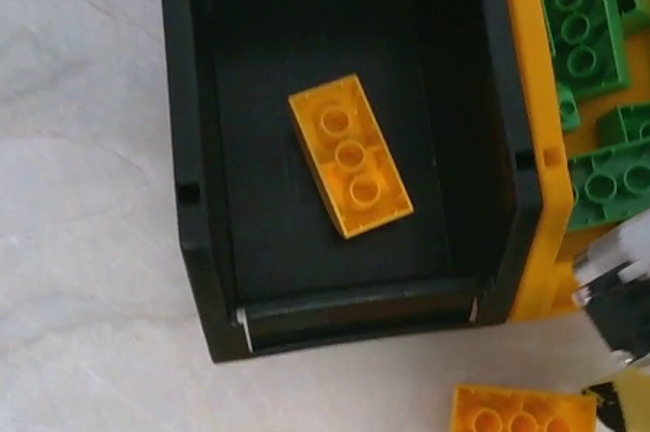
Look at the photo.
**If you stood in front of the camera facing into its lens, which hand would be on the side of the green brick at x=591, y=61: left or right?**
left

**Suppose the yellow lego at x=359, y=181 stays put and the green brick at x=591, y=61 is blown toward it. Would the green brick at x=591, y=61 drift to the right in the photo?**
no

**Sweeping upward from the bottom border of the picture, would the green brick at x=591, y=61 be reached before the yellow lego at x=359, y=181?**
no

